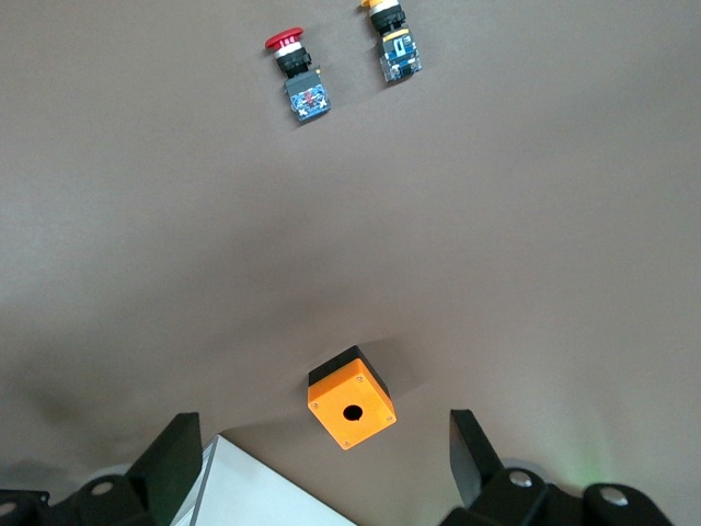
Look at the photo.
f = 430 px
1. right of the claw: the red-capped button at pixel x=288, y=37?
No.
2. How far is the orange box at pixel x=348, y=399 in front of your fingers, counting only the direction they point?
About 289 mm.
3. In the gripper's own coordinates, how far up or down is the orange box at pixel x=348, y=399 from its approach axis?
122 mm down.
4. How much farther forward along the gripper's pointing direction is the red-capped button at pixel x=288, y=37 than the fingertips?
About 244 mm.
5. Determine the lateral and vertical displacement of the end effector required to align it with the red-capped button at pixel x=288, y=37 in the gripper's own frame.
45 mm to the left / 237 mm up.
